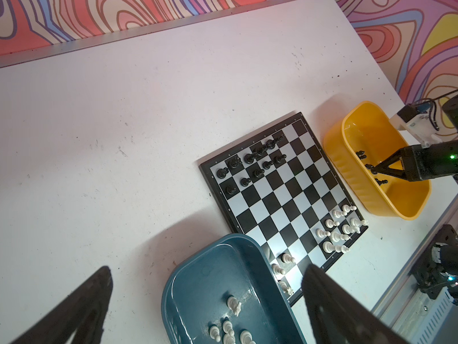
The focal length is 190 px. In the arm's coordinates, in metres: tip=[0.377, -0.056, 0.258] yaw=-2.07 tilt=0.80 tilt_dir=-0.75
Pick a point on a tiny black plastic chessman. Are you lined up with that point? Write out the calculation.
Tiny black plastic chessman: at (222, 172)
Where the gripper would land if lowered straight down: (167, 247)
Error right in the image ≈ 0.090 m
Error up in the image ≈ 0.117 m
Image right, in the arm's axes = (cos(yaw), sin(yaw)) = (cos(-2.07), sin(-2.07)) = (-0.479, -0.878)
Image up, in the arm's axes = (-sin(yaw), cos(yaw)) = (0.878, -0.479)
Move = error right × image right + error up × image up = 0.090 × (-0.479, -0.878) + 0.117 × (0.878, -0.479) = (0.060, -0.135) m
New position = tip + move = (0.377, -0.056) + (0.060, -0.135) = (0.437, -0.191) m
Length of the move = √(0.060² + (-0.135)²) = 0.148 m
Lined up (within 0.02 m)? 0.148 ≥ 0.02, so no
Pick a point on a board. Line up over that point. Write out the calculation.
Board: at (279, 209)
Where the gripper would land if lowered straight down: (167, 247)
Error right in the image ≈ 0.214 m
Error up in the image ≈ 0.061 m
Image right, in the arm's axes = (cos(yaw), sin(yaw)) = (cos(-2.07), sin(-2.07)) = (-0.479, -0.878)
Image up, in the arm's axes = (-sin(yaw), cos(yaw)) = (0.878, -0.479)
Move = error right × image right + error up × image up = 0.214 × (-0.479, -0.878) + 0.061 × (0.878, -0.479) = (-0.049, -0.217) m
New position = tip + move = (0.377, -0.056) + (-0.049, -0.217) = (0.328, -0.273) m
Length of the move = √((-0.049)² + (-0.217)²) = 0.222 m
Lined up to begin with (within 0.02 m)? 0.222 ≥ 0.02, so no
